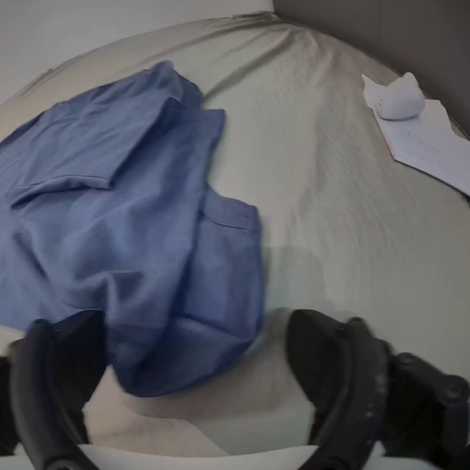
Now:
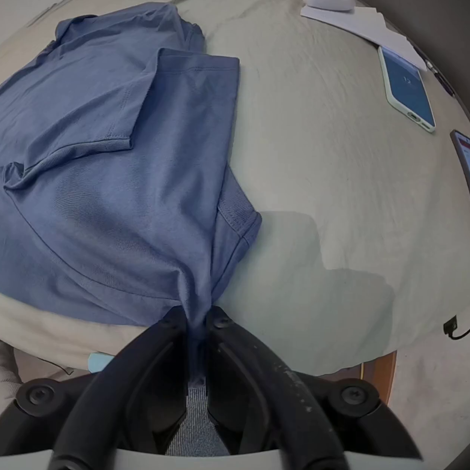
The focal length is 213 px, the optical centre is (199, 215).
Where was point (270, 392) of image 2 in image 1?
on the gripper
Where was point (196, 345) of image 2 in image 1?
moved
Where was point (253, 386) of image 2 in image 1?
on the gripper
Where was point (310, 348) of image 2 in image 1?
out of view
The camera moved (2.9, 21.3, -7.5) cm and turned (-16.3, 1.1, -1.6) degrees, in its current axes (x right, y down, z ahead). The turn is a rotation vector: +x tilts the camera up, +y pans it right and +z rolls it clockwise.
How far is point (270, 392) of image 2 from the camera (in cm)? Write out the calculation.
Same point in image 1: it moves with the camera, so can't triangulate
Depth ≈ 4.5 cm
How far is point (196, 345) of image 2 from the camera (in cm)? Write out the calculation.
Same point in image 1: it moved, so can't triangulate
Depth ≈ 8.6 cm
